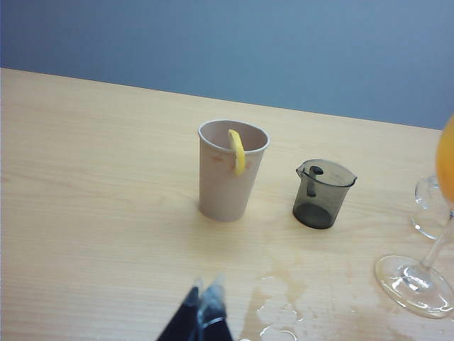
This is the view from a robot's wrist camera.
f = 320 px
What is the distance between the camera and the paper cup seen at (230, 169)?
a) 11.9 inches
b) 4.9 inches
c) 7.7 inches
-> a) 11.9 inches
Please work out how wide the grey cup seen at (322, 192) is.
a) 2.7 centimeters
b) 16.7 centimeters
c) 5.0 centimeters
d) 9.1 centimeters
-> c) 5.0 centimeters
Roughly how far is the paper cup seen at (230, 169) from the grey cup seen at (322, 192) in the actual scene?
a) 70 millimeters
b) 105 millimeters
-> b) 105 millimeters
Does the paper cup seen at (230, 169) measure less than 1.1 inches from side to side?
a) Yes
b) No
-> b) No
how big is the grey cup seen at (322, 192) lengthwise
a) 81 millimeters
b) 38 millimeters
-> a) 81 millimeters
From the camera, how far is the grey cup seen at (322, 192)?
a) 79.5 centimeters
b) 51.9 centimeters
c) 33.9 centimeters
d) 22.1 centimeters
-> c) 33.9 centimeters
